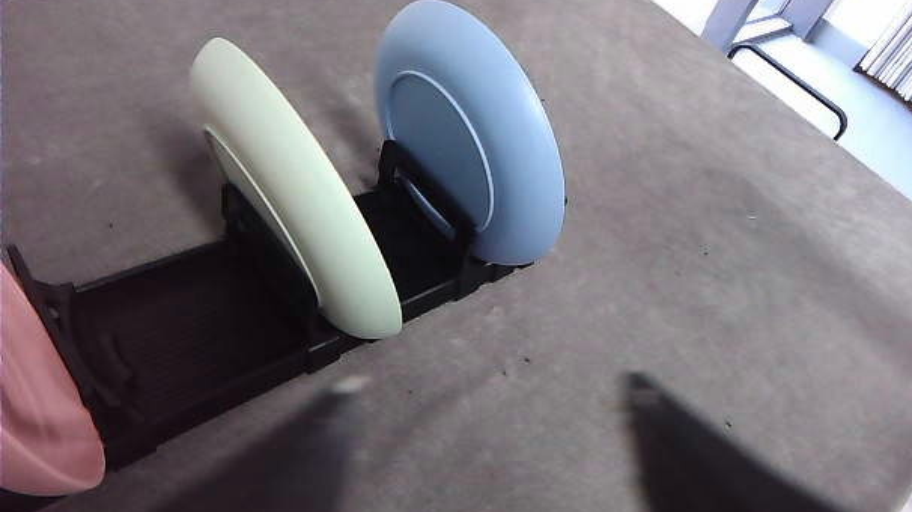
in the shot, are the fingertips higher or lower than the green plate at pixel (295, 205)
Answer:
lower
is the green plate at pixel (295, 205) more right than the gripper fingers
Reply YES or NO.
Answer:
NO
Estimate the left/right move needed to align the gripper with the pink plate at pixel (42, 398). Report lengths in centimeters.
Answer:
left by 21.9 cm
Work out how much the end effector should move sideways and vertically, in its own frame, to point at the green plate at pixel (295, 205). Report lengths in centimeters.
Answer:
left by 9.5 cm, down by 3.1 cm
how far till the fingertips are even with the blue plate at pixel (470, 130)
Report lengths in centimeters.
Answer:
approx. 30.2 cm
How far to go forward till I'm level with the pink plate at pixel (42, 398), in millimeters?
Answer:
approx. 178 mm
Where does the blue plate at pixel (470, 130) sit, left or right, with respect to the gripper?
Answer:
left
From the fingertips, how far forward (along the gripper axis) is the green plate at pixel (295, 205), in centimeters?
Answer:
approx. 20.4 cm
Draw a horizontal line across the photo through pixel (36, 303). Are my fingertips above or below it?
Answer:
below
